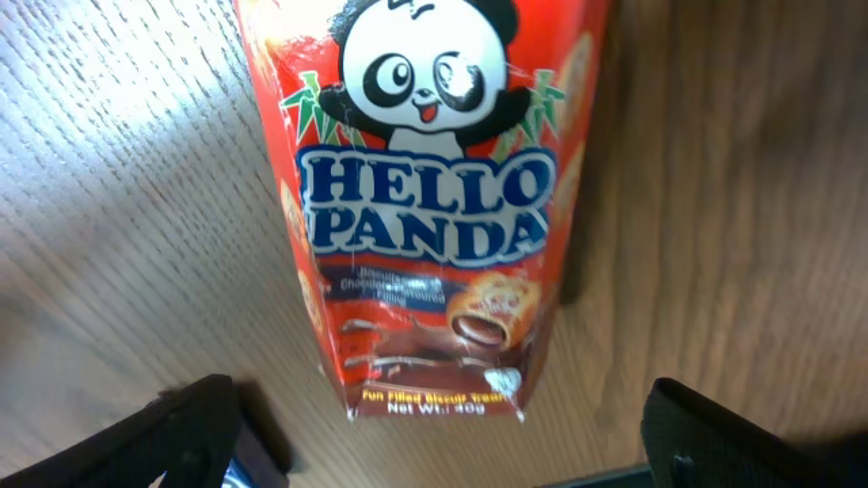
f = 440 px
How far to the left or right of where the gripper is pointing is the panda packet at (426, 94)?
left 0.1 centimetres

I'd like to know the vertical offset, gripper frame, from my fingers' line to the panda packet.
up 6.1 centimetres

How far ahead along the tool axis is the panda packet from the TCP?
about 1.6 centimetres

